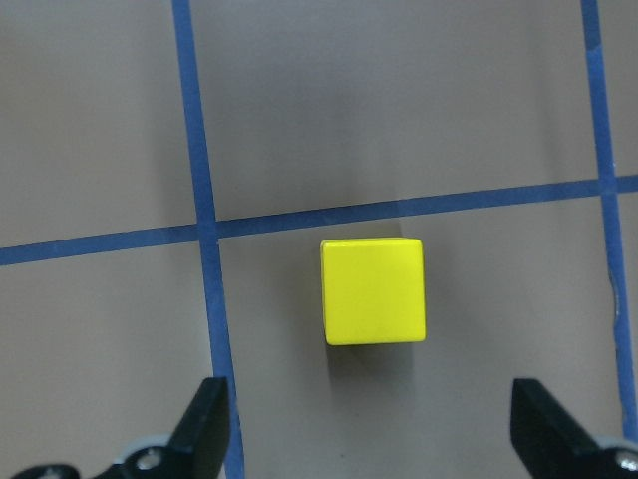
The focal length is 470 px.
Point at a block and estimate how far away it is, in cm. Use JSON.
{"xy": [373, 276], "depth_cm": 22.9}
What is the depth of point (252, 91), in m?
0.275
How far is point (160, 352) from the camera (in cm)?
28.0
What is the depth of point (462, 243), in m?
0.282
